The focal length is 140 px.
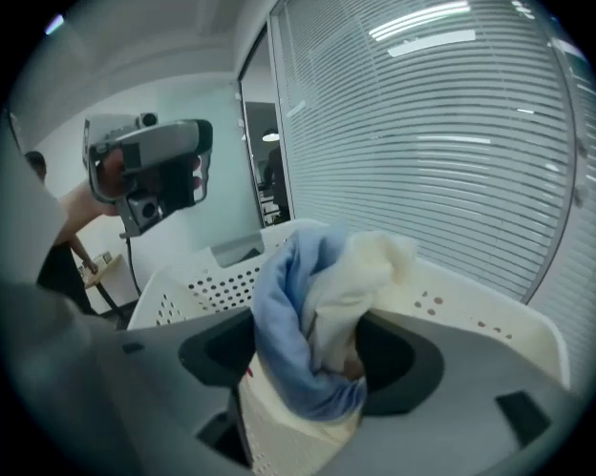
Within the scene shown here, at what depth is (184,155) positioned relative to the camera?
8.5 cm

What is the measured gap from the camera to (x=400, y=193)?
0.385m

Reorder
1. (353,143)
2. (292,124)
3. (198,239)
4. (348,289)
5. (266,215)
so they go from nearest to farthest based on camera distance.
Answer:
(348,289), (353,143), (292,124), (198,239), (266,215)

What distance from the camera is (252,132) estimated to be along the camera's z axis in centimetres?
135.1

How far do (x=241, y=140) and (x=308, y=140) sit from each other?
1151mm

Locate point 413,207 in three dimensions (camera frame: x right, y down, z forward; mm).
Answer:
(354, -94, 369)

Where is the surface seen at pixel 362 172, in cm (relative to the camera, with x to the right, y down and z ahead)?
(23.3, -23.9, 46.9)

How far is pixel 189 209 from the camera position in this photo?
4.223ft

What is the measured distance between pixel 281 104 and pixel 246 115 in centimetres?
96.8

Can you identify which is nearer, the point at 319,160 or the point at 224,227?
the point at 319,160

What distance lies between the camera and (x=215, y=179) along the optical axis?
4.403 ft

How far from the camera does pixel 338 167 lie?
546 millimetres

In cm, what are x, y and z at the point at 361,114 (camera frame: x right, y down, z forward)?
(21.7, -42.3, 38.0)

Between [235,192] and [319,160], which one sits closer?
[319,160]

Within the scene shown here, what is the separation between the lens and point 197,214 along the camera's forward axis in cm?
134.0

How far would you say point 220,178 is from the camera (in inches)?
53.69

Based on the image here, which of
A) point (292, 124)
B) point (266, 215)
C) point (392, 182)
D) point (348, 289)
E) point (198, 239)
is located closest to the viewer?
point (348, 289)

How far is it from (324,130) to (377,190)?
0.346 meters

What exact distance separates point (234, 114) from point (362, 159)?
159.5 centimetres

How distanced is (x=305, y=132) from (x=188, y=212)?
138.2cm

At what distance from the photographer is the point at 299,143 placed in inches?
26.41

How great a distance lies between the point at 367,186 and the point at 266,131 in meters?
1.519

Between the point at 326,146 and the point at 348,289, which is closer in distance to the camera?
the point at 348,289
